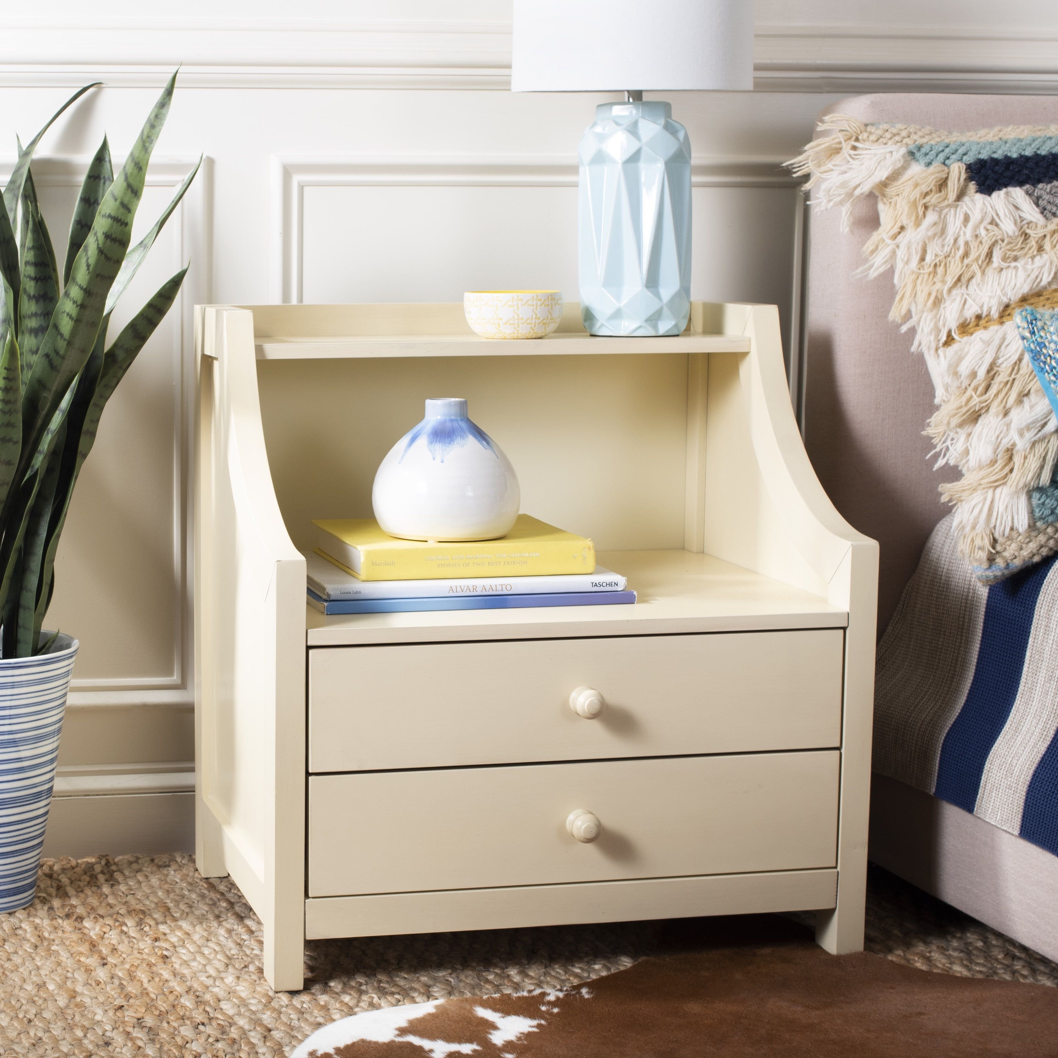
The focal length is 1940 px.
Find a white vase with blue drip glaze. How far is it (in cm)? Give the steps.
Pixel: (446, 480)
Endpoints: (374, 477), (517, 483)
Size in the image = √((517 - 374)² + (483 - 477)²) = 143 px
True size ≈ 13.0 cm
Depth = focal length · true size / size in the image = 1940 · 13.0 / 143 = 176.4 cm
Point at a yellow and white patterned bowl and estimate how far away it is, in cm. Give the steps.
Pixel: (512, 312)
Endpoints: (463, 311), (561, 312)
Size in the image = √((561 - 463)² + (312 - 311)²) = 98 px
True size ≈ 9.2 cm
Depth = focal length · true size / size in the image = 1940 · 9.2 / 98 = 182.1 cm
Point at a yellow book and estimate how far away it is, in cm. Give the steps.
Pixel: (452, 559)
Endpoints: (314, 548), (594, 555)
Size in the image = √((594 - 314)² + (555 - 548)²) = 280 px
True size ≈ 25.3 cm
Depth = focal length · true size / size in the image = 1940 · 25.3 / 280 = 175.3 cm
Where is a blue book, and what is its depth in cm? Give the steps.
Pixel: (476, 601)
Endpoints: (311, 604), (635, 598)
Size in the image = √((635 - 311)² + (604 - 598)²) = 324 px
True size ≈ 28.7 cm
Depth = focal length · true size / size in the image = 1940 · 28.7 / 324 = 171.8 cm
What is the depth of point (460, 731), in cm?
168.5
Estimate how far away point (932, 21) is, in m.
2.129
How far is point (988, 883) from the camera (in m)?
1.777
